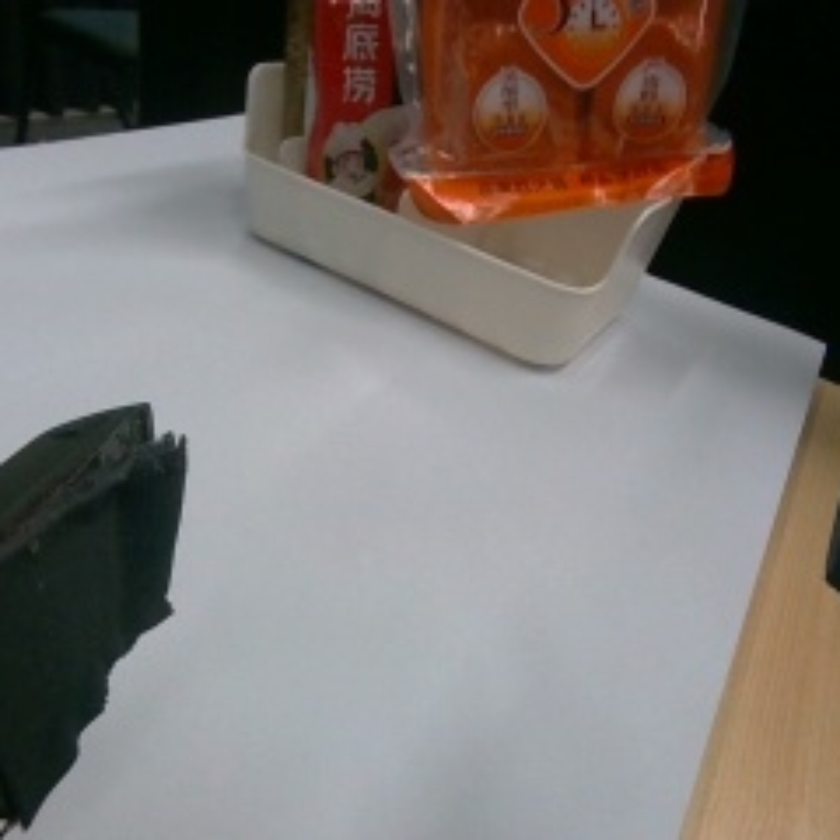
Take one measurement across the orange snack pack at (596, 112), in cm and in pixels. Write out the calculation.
Actual span ~ 14.0 cm
Edge pixels: (418, 112), (705, 112)
Apparent span = 705 - 418 = 287 px
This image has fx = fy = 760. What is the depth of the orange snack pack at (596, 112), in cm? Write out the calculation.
Depth = focal length * actual span / apparent span = 760 * 14.0 / 287 = 37.1 cm
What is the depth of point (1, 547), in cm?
6.6
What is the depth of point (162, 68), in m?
1.42
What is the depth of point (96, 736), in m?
0.19
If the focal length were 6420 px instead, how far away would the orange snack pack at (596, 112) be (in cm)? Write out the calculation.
Depth = focal length * actual span / apparent span = 6420 * 14.0 / 287 = 313.2 cm
